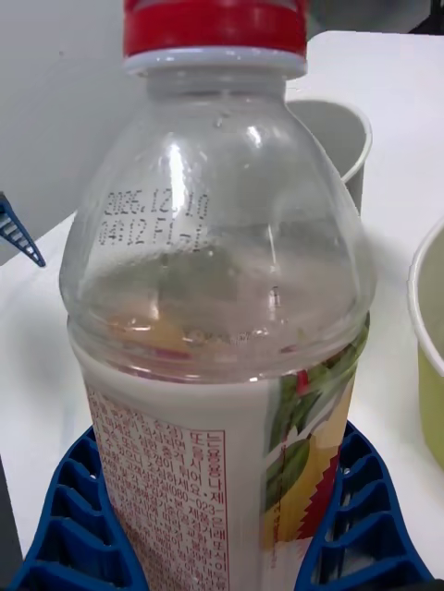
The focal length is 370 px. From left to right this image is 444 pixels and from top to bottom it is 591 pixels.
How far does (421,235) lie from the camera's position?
52.6cm

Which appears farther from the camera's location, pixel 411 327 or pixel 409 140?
pixel 409 140

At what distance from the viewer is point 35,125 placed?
1194 millimetres

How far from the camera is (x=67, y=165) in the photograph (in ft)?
4.345

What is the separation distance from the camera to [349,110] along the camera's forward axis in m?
0.375

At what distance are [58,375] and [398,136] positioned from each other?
0.729 m

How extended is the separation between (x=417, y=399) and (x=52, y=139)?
1.337 m

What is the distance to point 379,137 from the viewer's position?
26.81 inches

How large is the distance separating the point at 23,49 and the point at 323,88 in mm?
891

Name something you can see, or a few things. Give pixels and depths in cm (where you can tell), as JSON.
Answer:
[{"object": "bottle", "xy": [222, 350]}, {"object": "gray bin", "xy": [338, 139], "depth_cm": 41.0}]

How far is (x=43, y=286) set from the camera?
0.749 m

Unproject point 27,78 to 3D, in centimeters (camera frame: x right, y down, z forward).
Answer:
(-59.3, -68.3, 111.5)

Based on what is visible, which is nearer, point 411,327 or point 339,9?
point 411,327

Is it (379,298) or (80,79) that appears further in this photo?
(80,79)

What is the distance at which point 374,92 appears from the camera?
76.9 cm

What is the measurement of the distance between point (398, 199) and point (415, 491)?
0.428 meters

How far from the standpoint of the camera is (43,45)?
109.7 cm

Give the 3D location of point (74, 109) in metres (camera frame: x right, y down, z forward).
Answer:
(-0.496, -0.654, 1.243)
